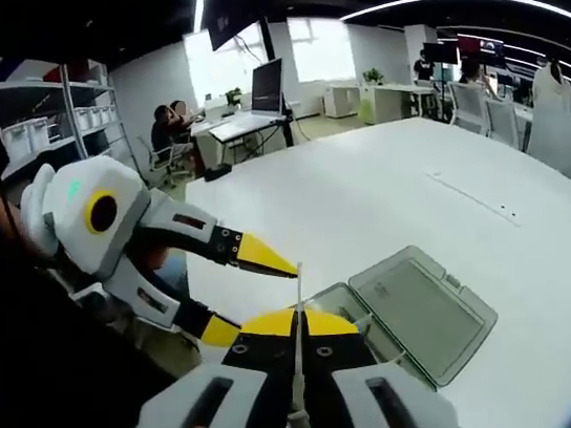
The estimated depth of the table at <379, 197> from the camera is 43 cm.
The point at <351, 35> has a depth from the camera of 401 cm.
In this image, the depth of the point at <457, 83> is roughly 137 cm.
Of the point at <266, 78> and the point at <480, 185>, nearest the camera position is the point at <480, 185>.
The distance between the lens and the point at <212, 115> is 255 cm.
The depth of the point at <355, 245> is 34 cm.
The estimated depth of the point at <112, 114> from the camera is 229 cm.
